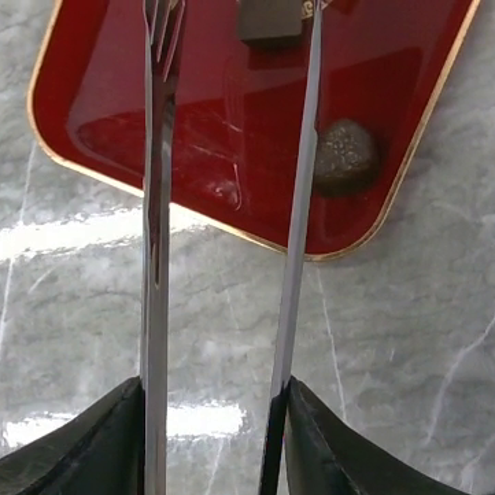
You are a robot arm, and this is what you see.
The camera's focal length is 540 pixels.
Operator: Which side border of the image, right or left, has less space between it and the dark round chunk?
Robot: right
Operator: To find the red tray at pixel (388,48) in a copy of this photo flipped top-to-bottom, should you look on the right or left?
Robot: right
